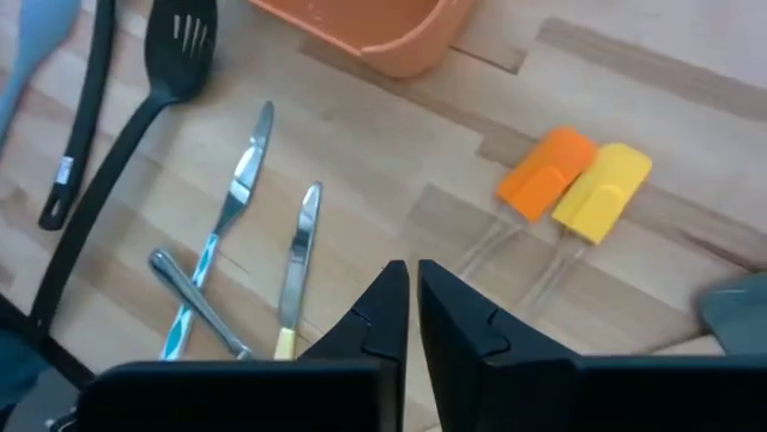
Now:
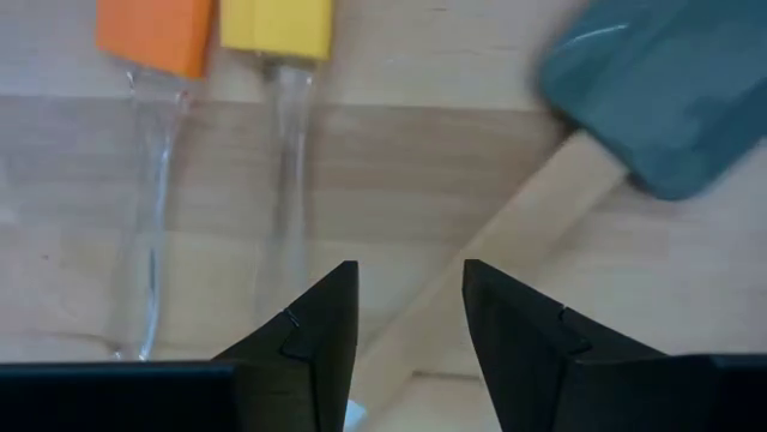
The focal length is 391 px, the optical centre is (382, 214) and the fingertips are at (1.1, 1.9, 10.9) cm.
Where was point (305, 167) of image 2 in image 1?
[558, 281]
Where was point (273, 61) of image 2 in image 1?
[571, 233]
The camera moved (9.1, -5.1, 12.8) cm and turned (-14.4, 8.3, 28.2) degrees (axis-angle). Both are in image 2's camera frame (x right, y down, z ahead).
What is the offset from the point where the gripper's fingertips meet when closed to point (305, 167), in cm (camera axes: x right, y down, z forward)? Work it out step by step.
Match in image 1: (558, 281)
Lens distortion: small
Without the rotation = (558, 281) rotated by (14.4, -8.3, -28.2) degrees = (484, 111)
Parallax in x = 484 - 305 = 179 px
Pixels from centre = 484 - 382 = 102 px
Depth = (focal length * move right - pixels from centre * move ahead) / parallax = (391 * 9.1 - 102 * 12.8) / 179 = (3558.1 - 1305.6) / 179 = 2252.5 / 179 = 12.6 cm
Right of the camera = (x - centre x) * depth / focal length = (305 - 382) * 12.6 / 391 = -2.5 cm
Down from the camera = (y - centre y) * depth / focal length = (167 - 214) * 12.6 / 391 = -1.5 cm
Offset = (right, down, depth) - fingertips = (-2.5, -1.5, 12.6) - (1.1, 1.9, 10.9) = (-3.6, -3.4, 1.7) cm
Between the fingers? no
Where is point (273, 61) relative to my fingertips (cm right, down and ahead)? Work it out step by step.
Match in image 1: (571, 233)
Lens distortion: small
Without the rotation = (571, 233) rotated by (14.4, -8.3, -28.2) degrees = (477, 61)
Parallax in x = 477 - 273 = 204 px
Pixels from centre = 477 - 382 = 95 px
Depth = (focal length * move right - pixels from centre * move ahead) / parallax = (391 * 9.1 - 95 * 12.8) / 204 = (3558.1 - 1216) / 204 = 2342.1 / 204 = 11.5 cm
Right of the camera = (x - centre x) * depth / focal length = (273 - 382) * 11.5 / 391 = -3.2 cm
Down from the camera = (y - centre y) * depth / focal length = (61 - 214) * 11.5 / 391 = -4.5 cm
Offset = (right, down, depth) - fingertips = (-3.2, -4.5, 11.5) - (1.1, 1.9, 10.9) = (-4.3, -6.4, 0.6) cm
Between the fingers? no
